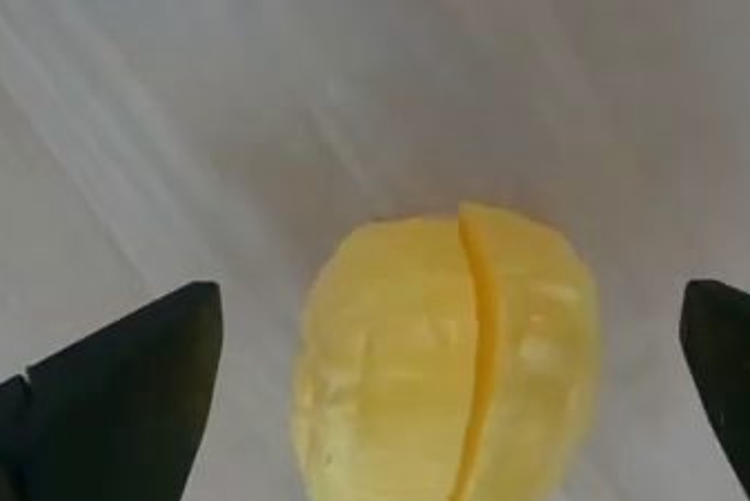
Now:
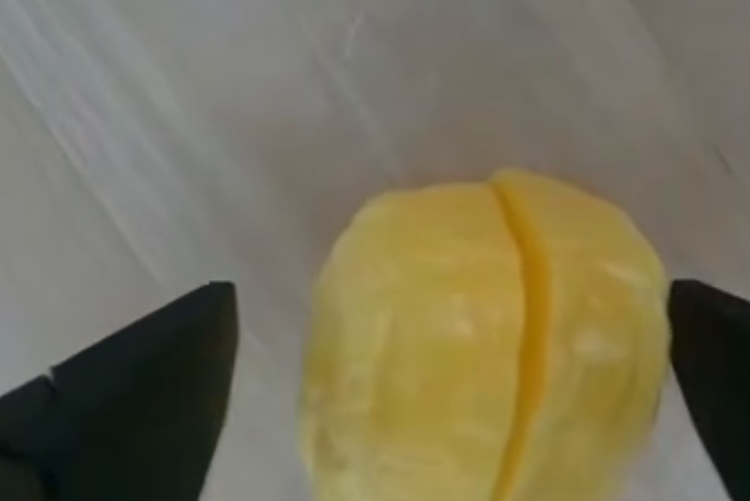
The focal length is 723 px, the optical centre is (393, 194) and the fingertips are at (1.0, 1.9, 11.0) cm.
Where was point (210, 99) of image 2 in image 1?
[202, 133]
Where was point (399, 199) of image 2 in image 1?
[376, 231]
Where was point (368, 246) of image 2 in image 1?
[349, 274]
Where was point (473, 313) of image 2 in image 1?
[436, 330]
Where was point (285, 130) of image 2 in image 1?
[271, 162]
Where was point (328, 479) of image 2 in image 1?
[317, 472]
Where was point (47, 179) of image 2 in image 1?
[55, 204]
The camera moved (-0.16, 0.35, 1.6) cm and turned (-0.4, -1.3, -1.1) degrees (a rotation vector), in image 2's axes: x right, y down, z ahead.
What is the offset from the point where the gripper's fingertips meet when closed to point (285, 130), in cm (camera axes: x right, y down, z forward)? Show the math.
In image 1: (271, 162)
Lens distortion: small
Without the rotation = (271, 162) rotated by (0.4, 1.3, 1.1) degrees = (288, 155)
Shift in y = 155 - 130 = 25 px
Pixels from centre = 155 - 194 = -39 px
Depth = (focal length · move down - pixels from centre · move ahead) / shift = (723 · 0.35 - (-39) · 1.6) / 25 = (253.05 - (-62.4)) / 25 = 315.45 / 25 = 12.6 cm
Right of the camera = (x - centre x) · depth / focal length = (285 - 393) · 12.6 / 723 = -1.9 cm
Down from the camera = (y - centre y) · depth / focal length = (130 - 194) · 12.6 / 723 = -1.1 cm
Offset = (right, down, depth) - fingertips = (-1.9, -1.1, 12.6) - (1.0, 1.9, 11.0) = (-2.9, -3.0, 1.6) cm
Between the fingers? no
